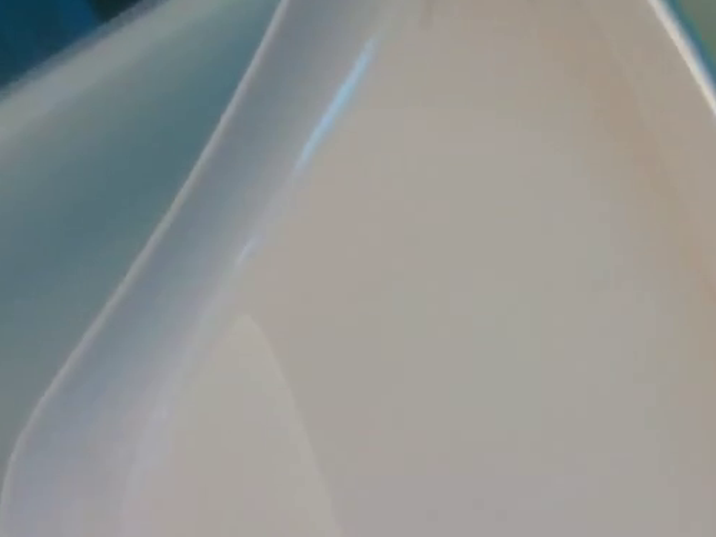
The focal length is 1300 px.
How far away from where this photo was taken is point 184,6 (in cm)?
40.1

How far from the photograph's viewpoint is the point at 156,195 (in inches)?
16.56

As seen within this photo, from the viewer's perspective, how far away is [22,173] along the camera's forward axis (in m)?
0.40

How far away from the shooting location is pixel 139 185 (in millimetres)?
417

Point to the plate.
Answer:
(486, 384)

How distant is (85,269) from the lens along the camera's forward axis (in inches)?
16.68
